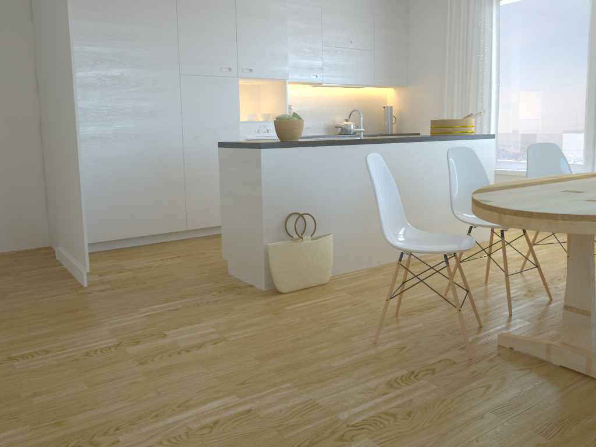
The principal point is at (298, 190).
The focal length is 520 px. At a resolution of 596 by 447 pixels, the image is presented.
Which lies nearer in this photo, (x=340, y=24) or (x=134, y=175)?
(x=134, y=175)

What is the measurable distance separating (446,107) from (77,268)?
14.6 ft

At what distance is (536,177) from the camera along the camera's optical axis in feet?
9.55

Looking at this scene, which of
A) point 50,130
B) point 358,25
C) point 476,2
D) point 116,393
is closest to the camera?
point 116,393

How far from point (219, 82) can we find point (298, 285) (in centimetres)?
246

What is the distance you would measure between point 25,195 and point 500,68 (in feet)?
16.4

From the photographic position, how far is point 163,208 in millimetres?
4740

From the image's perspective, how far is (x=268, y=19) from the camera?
5199 millimetres

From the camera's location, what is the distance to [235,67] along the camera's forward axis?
16.5 ft

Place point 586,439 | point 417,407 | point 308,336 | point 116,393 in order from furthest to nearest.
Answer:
point 308,336 > point 116,393 > point 417,407 > point 586,439

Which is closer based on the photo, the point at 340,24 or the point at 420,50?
the point at 340,24

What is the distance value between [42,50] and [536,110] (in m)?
4.75

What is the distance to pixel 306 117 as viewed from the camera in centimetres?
629

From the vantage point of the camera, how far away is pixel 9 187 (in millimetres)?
4552

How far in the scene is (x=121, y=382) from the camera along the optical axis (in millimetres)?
2137

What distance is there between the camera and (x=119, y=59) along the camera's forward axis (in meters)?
4.41

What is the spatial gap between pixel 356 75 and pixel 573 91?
2.32 meters

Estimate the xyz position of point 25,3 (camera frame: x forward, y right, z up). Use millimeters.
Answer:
(4505, -2380, 1637)

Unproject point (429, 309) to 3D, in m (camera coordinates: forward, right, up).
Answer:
(2.91, 0.74, -0.67)

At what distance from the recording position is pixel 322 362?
2274 millimetres

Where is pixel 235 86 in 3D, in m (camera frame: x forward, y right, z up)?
(5.06, -0.61, 1.03)

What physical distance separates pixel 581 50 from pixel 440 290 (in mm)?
3191

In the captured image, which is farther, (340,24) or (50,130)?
(340,24)
